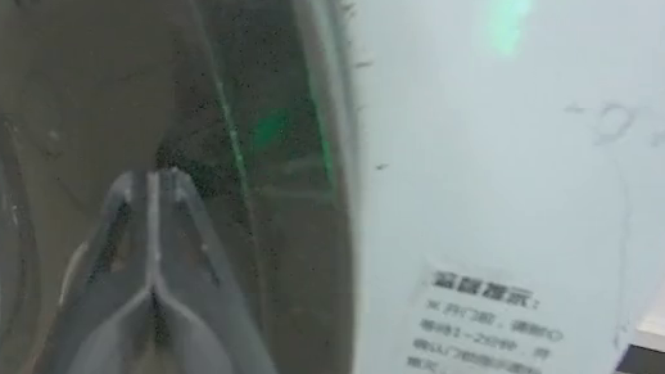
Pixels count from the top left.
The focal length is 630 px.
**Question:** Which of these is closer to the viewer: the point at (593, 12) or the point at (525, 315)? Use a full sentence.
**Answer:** Of the point at (525, 315) and the point at (593, 12), the one nearer the lens is the point at (593, 12).

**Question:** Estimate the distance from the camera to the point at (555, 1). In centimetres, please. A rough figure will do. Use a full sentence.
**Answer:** The scene depth at the point at (555, 1) is 13 cm.

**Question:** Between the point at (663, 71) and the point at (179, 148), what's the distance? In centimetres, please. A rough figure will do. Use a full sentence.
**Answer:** The vector from the point at (663, 71) to the point at (179, 148) has a length of 9 cm.

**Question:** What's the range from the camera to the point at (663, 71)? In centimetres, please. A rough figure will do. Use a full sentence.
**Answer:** In camera coordinates, the point at (663, 71) has a depth of 13 cm.

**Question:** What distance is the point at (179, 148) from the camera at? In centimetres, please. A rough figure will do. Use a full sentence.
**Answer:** From the lens, the point at (179, 148) is about 11 cm away.

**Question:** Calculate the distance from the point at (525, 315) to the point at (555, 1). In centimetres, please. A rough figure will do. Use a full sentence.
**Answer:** The vector from the point at (525, 315) to the point at (555, 1) has a length of 7 cm.

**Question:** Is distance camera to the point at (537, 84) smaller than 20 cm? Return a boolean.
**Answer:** true

